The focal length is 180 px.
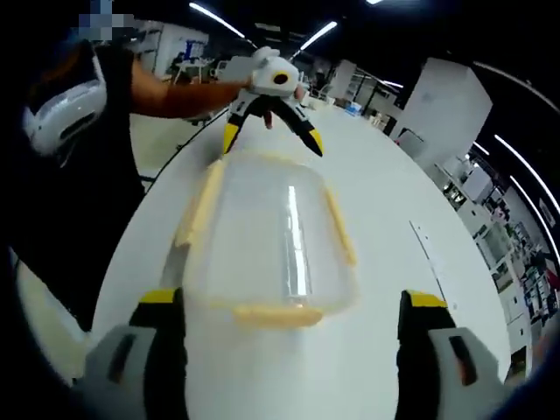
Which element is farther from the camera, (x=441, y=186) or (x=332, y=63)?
(x=332, y=63)

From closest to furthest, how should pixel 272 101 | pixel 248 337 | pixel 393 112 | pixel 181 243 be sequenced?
pixel 181 243, pixel 248 337, pixel 272 101, pixel 393 112

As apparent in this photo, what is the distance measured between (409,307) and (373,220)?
0.306 metres

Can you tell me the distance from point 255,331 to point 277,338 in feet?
0.078

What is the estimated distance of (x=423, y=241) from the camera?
369 millimetres

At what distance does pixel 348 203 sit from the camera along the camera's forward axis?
0.370 meters

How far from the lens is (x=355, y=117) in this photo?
143.6 cm

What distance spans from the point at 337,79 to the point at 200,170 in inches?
265.22

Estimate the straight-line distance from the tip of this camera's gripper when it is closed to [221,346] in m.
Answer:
0.107

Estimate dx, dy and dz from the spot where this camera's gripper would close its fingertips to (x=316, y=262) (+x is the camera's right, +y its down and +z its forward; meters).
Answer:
(0.025, 0.013, 0.115)

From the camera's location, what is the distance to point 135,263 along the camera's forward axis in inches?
6.06

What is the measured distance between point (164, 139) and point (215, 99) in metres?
1.954

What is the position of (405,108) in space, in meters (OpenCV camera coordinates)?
(2.203, -1.991, 2.570)

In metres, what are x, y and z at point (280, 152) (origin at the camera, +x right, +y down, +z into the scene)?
(-0.022, -0.147, 0.436)

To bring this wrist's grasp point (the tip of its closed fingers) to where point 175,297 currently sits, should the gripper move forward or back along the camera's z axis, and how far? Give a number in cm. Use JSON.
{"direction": "back", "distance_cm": 4.4}

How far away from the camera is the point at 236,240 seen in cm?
23.0

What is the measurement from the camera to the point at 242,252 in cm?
22.0

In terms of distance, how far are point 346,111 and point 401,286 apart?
67.51 inches

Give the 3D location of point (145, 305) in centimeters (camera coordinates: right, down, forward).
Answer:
(-7.4, 4.8, 6.4)

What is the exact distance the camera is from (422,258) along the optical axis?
32.1 centimetres

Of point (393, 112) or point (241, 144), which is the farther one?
point (393, 112)

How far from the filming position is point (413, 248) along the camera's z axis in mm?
336

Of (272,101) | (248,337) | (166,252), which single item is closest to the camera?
(248,337)

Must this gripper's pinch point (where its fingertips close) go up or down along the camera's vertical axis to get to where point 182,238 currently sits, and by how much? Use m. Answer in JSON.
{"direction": "up", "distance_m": 0.035}

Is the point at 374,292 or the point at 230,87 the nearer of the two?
the point at 374,292

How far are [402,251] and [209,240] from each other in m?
0.348

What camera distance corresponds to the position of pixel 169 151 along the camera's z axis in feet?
4.974
